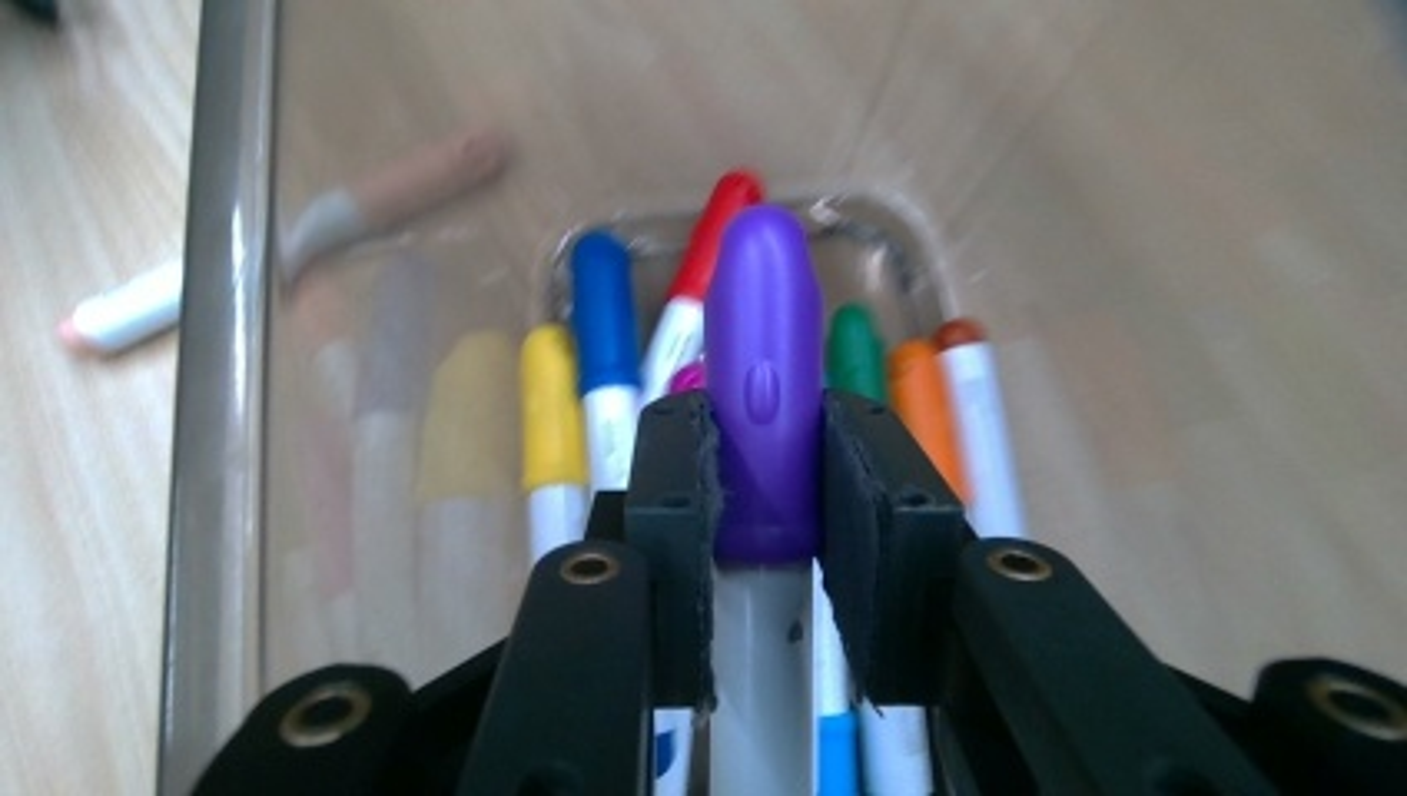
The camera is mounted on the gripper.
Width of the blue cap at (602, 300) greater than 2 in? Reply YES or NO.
NO
